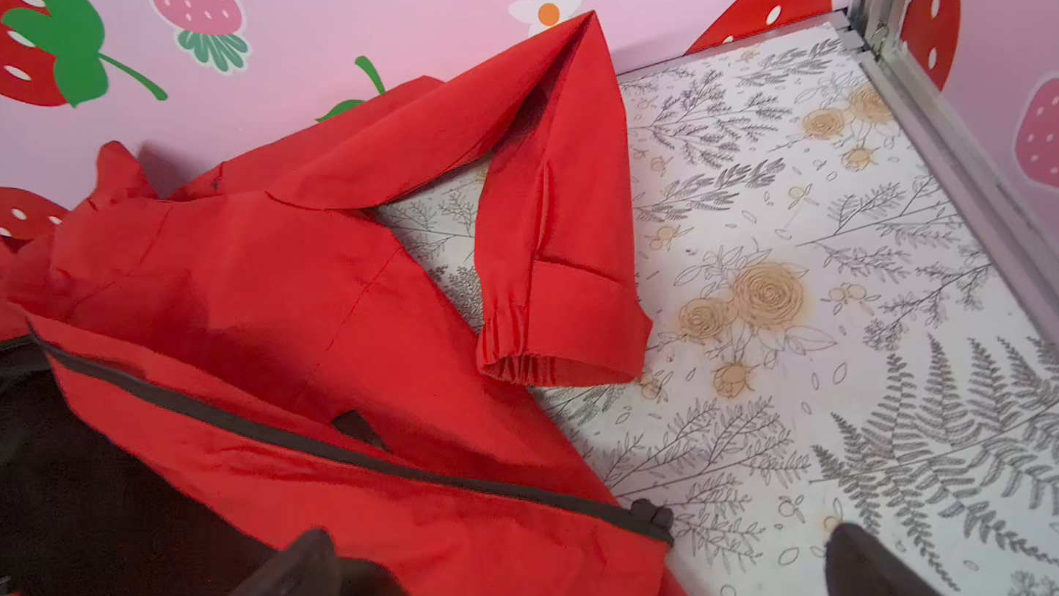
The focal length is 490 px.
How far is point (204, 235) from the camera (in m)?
0.389
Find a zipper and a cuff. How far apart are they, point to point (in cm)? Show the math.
Zipper: pixel (648, 520), depth ≈ 21.4 cm
Cuff: pixel (574, 339), depth ≈ 25.7 cm
Difference across the image ≈ 7.5 cm
Depth difference = 25.7 − 21.4 = 4.3 cm
Straight-line distance = √(difference across the image² + depth difference²) = √(7.5² + 4.3²) = 8.6 cm
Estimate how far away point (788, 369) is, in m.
0.273
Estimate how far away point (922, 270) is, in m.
0.283
